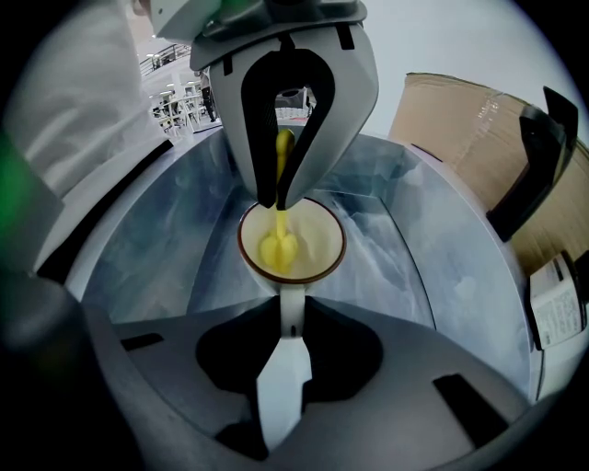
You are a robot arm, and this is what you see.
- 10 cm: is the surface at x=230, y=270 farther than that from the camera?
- Yes.
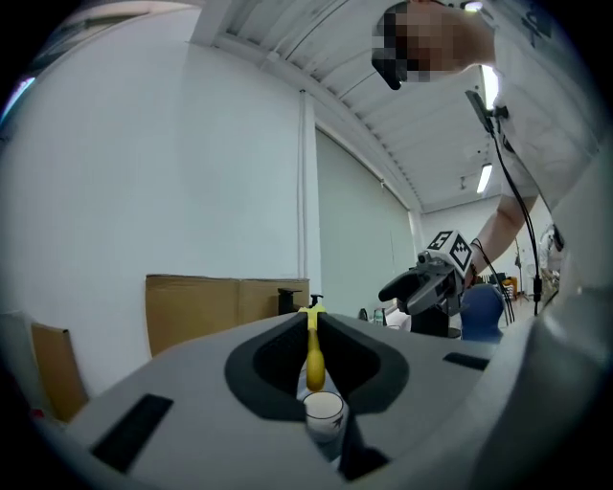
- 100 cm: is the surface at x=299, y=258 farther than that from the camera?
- No.
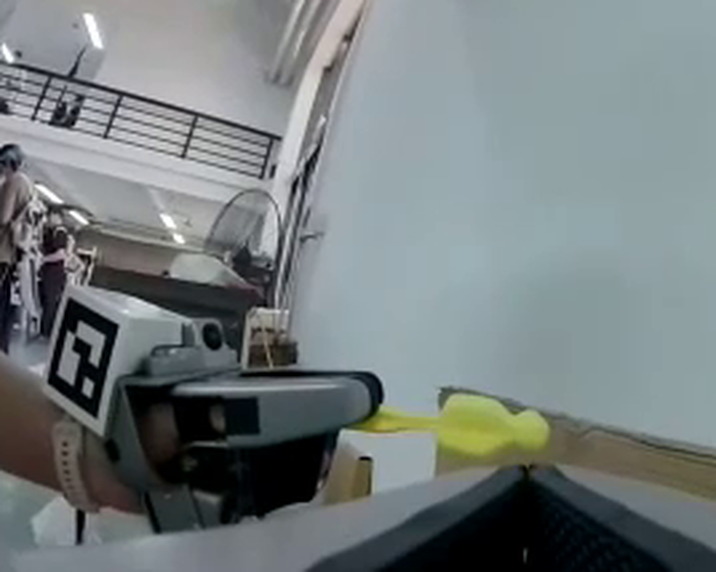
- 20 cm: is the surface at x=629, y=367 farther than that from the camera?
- Yes.
